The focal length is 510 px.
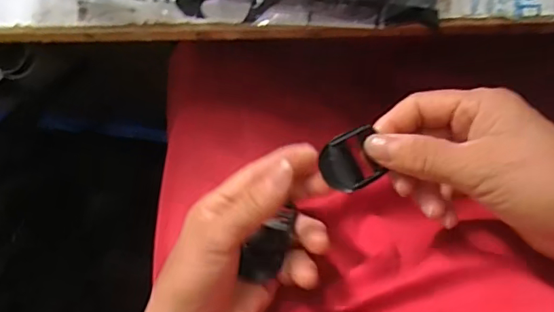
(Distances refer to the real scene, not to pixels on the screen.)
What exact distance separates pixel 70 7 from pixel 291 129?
177 millimetres

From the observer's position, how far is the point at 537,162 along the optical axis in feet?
0.791

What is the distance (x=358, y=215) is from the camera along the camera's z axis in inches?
14.08

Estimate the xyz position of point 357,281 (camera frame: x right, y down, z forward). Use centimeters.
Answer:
(4.9, 7.7, 31.2)

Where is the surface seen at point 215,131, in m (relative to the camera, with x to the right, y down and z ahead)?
(-0.046, -0.018, 0.378)

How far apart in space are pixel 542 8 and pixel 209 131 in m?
0.234

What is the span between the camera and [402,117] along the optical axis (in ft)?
0.953

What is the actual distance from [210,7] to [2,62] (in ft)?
2.052

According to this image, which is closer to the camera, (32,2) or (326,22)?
(326,22)

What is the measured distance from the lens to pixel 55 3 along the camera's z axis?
1.134 feet

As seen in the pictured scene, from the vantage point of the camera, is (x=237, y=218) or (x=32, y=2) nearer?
(x=237, y=218)

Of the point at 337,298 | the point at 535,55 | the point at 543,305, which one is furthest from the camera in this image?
the point at 535,55

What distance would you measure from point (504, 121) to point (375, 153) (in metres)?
0.067

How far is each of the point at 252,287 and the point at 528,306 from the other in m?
0.151

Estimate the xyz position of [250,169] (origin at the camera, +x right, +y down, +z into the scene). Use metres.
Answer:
(-0.017, 0.009, 0.313)

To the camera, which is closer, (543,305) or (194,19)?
(543,305)

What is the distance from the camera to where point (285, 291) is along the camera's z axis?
33.0cm

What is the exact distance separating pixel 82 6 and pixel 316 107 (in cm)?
18.3

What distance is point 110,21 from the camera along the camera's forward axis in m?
0.345

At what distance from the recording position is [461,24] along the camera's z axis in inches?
12.49

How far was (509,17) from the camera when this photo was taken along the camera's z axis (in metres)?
0.312

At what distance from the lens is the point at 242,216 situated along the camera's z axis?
276 millimetres

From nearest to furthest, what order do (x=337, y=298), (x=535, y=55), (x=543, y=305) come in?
(x=543, y=305)
(x=337, y=298)
(x=535, y=55)
